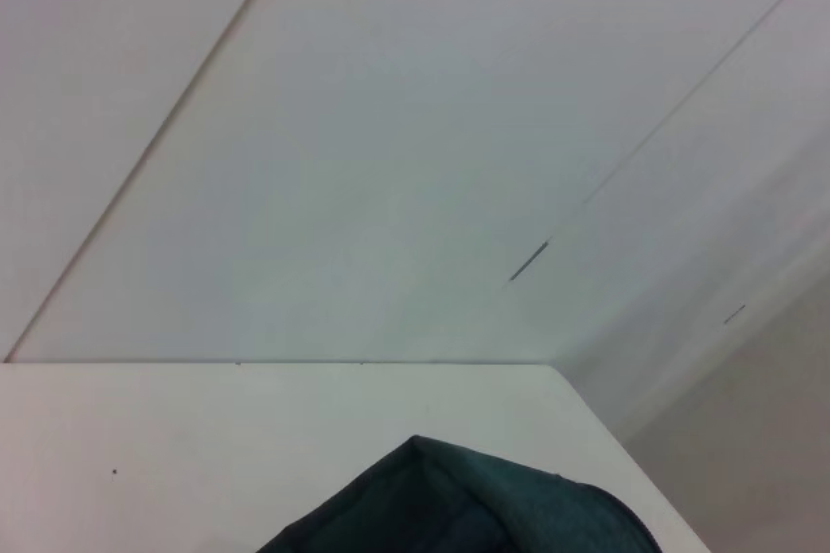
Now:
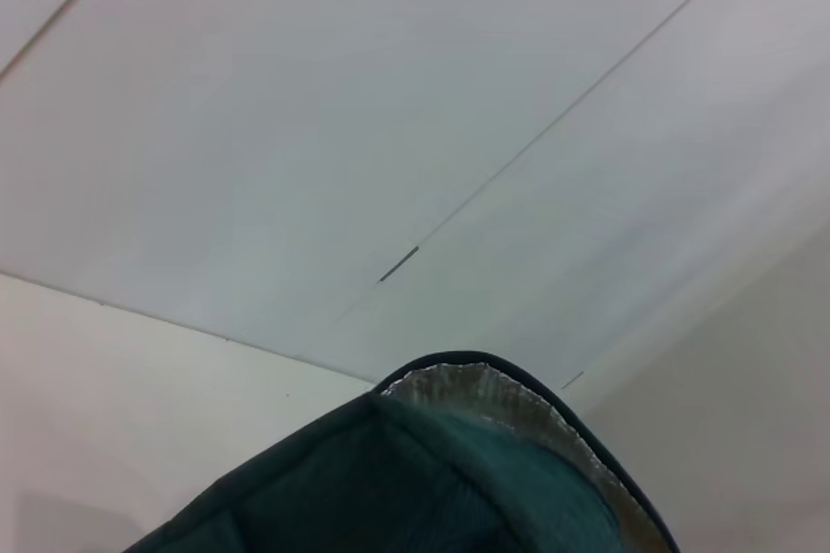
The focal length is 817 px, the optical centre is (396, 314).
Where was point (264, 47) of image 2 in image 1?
[361, 118]
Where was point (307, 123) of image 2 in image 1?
[415, 169]
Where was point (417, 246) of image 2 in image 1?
[547, 242]
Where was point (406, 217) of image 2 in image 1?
[532, 220]
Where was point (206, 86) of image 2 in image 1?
[307, 166]
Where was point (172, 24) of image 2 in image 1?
[265, 125]
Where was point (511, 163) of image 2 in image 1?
[644, 146]
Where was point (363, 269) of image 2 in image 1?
[491, 274]
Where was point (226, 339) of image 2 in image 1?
[360, 359]
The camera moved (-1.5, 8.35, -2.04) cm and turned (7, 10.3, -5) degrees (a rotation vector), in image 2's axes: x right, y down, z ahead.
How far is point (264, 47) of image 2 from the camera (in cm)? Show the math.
In image 1: (361, 118)
Lens distortion: small
With the camera's turn undone = (361, 118) rotated by (-7, -10.3, 5) degrees = (227, 209)
Parallax in y = 209 - 47 = 162 px
Pixels from centre = 209 - 314 = -105 px
Depth = (focal length * move down - pixels from centre * move ahead) / parallax = (817 * 8.35 - (-105) * (-2.04)) / 162 = (6821.95 - 214.2) / 162 = 6607.75 / 162 = 40.8 cm
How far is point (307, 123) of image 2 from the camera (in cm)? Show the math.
In image 1: (415, 169)
Lens distortion: small
With the camera's turn undone = (415, 169) rotated by (-7, -10.3, 5) degrees = (276, 265)
Parallax in y = 265 - 123 = 142 px
Pixels from centre = 265 - 314 = -49 px
Depth = (focal length * move down - pixels from centre * move ahead) / parallax = (817 * 8.35 - (-49) * (-2.04)) / 142 = (6821.95 - 99.96) / 142 = 6721.99 / 142 = 47.3 cm
